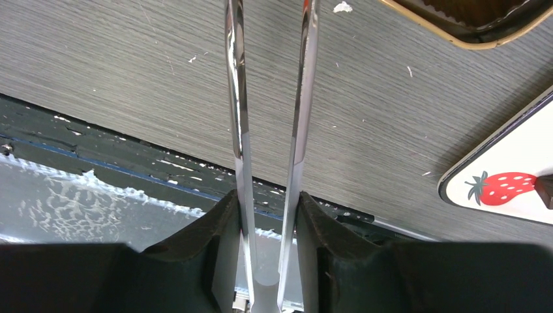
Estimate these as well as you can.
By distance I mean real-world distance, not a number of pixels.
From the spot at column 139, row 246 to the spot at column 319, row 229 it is 21 inches.
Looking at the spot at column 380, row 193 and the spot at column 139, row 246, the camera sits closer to the spot at column 380, row 193.
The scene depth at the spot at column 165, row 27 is 7 inches.
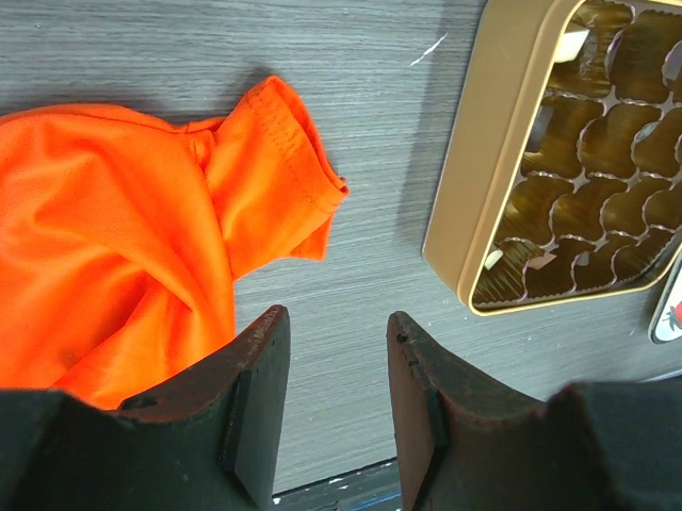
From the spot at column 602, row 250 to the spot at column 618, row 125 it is 4 inches.
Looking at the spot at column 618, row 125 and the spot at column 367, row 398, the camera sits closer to the spot at column 618, row 125.
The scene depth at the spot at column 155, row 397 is 3 inches.
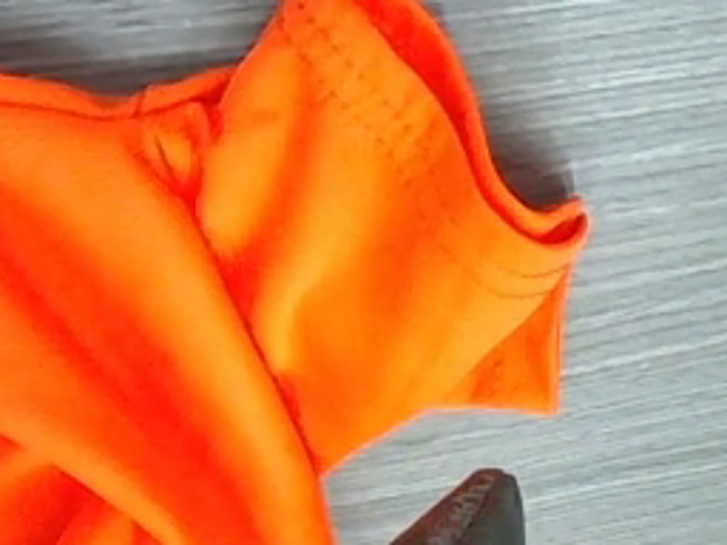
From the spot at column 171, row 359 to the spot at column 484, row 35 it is 3 inches.
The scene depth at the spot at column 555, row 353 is 11 inches.
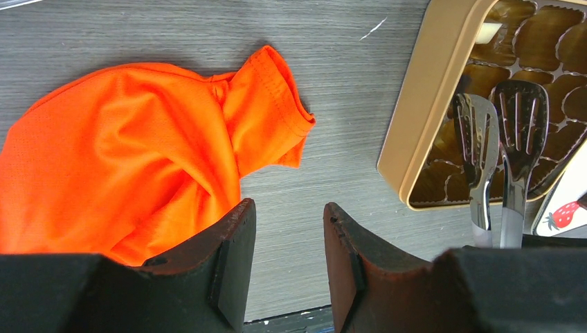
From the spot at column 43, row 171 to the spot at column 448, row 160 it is 13 inches.
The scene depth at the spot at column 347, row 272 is 3 inches.
